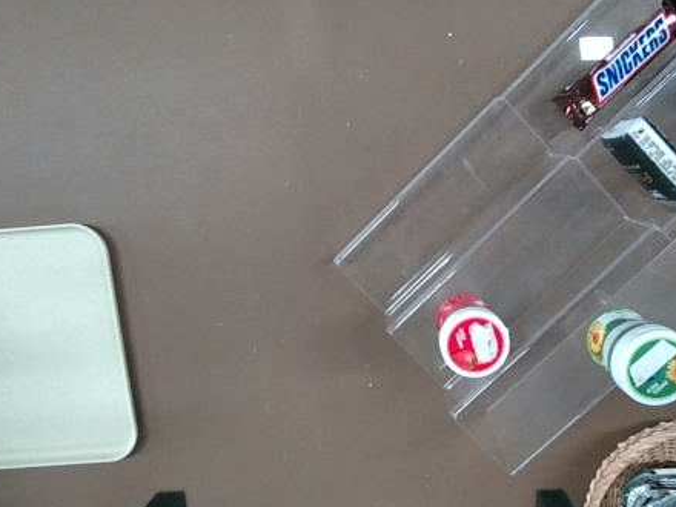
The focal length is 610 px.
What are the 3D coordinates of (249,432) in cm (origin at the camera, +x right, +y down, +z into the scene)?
(-9.2, 18.8, 64.3)

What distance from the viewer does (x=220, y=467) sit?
65.3 centimetres

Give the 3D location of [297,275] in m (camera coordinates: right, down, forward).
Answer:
(-0.040, 0.023, 0.617)

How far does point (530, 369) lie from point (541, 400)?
0.031m

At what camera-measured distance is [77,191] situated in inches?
24.95

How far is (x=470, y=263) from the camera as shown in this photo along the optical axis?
595 millimetres

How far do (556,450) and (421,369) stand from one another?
0.545ft

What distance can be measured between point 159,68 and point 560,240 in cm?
41.7

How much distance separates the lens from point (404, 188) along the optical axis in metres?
0.590

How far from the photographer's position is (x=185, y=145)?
0.614 meters

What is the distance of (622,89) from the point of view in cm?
51.9

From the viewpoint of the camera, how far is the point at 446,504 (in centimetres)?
62.4

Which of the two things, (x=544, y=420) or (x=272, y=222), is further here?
(x=272, y=222)

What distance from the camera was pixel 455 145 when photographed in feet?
1.897

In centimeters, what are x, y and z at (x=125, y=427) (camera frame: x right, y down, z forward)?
(-22.0, 18.3, 65.8)

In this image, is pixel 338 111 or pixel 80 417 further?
pixel 80 417

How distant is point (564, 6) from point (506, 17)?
54 millimetres

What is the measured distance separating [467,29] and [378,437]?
0.410 metres

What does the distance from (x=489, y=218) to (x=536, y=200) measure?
0.049 meters

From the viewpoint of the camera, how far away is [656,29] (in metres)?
0.469
